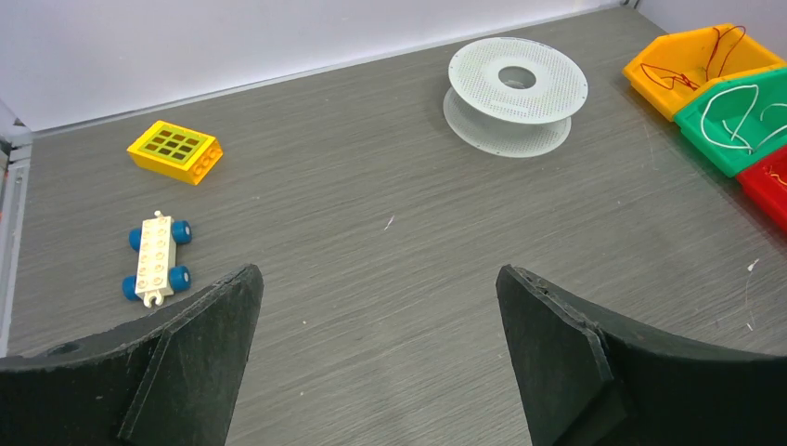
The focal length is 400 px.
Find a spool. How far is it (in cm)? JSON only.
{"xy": [517, 92], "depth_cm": 55.4}
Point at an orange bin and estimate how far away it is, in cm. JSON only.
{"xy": [676, 58], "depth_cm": 64.7}
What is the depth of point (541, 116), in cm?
52.7
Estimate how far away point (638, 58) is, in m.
0.630
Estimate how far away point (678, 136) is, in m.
0.606
